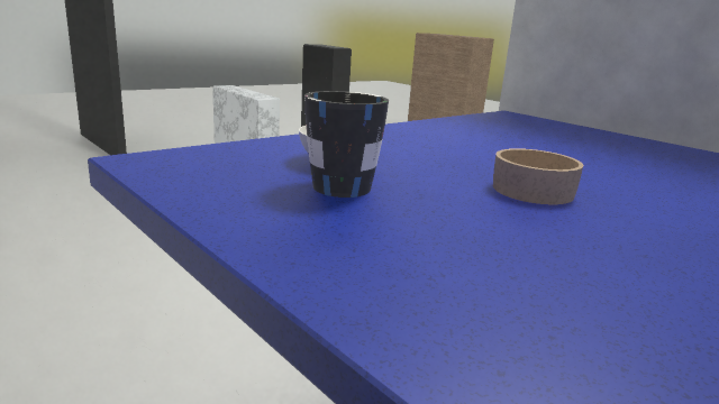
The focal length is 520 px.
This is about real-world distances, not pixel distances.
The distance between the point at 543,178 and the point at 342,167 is 17.2 centimetres.
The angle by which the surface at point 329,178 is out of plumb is 9°.
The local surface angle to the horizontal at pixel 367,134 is 84°.
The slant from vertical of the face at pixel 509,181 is 3°.
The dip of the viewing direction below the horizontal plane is 20°.
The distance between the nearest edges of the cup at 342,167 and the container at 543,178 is 11.0 centimetres.
